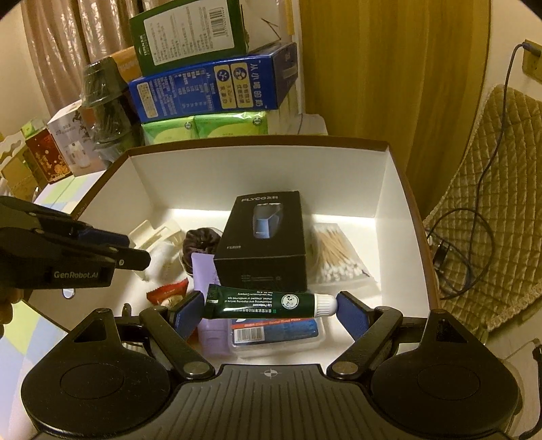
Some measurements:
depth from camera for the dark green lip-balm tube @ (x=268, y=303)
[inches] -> 5.3 inches.
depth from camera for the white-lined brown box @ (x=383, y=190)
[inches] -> 10.6 inches.
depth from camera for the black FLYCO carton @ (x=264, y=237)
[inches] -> 9.0 inches.
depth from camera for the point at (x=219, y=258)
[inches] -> 8.4 inches.
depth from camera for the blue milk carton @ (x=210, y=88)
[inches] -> 13.7 inches.
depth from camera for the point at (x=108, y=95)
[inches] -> 13.9 inches.
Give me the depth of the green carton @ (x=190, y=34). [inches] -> 11.1 inches.
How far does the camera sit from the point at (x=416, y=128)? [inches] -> 21.7 inches.
